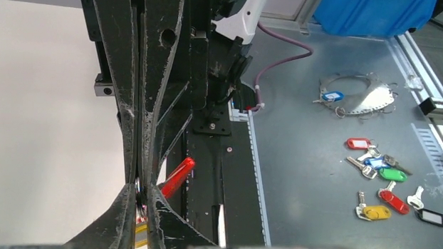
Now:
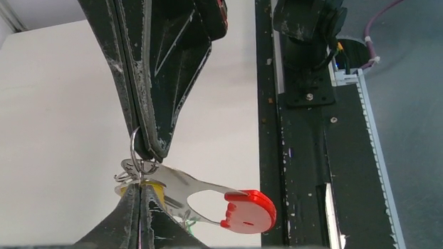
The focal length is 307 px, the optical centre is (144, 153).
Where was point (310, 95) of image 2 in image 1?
[212, 125]
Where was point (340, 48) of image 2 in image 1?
[237, 90]
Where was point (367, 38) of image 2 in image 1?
[257, 87]
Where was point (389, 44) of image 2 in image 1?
[270, 95]
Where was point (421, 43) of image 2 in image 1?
[290, 100]
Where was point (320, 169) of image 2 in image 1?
[216, 191]
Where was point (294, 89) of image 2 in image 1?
[200, 117]
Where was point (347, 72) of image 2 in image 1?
[241, 111]
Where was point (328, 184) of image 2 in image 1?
[222, 205]
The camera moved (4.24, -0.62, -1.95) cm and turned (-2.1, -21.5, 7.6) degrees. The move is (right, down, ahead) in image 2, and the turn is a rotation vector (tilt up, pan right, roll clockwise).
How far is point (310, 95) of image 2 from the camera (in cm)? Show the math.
In image 1: (212, 125)
Lens distortion: small
With the camera's turn undone = (212, 125) rotated by (2.1, 21.5, -7.6) degrees = (345, 89)
Shift in x = 345 - 310 = 35 px
Pixels from centre = 345 - 144 = 201 px
Depth = (focal length * move right - pixels from centre * move ahead) / shift = (307 * 4.24 - 201 * (-1.95)) / 35 = (1301.68 - (-391.95)) / 35 = 1693.63 / 35 = 48.4 cm
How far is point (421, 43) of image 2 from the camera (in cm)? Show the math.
In image 1: (290, 100)
Lens distortion: small
With the camera's turn undone = (290, 100) rotated by (2.1, 21.5, -7.6) degrees = (461, 35)
Shift in x = 461 - 421 = 40 px
Pixels from centre = 461 - 144 = 317 px
Depth = (focal length * move right - pixels from centre * move ahead) / shift = (307 * 4.24 - 317 * (-1.95)) / 40 = (1301.68 - (-618.15)) / 40 = 1919.83 / 40 = 48.0 cm
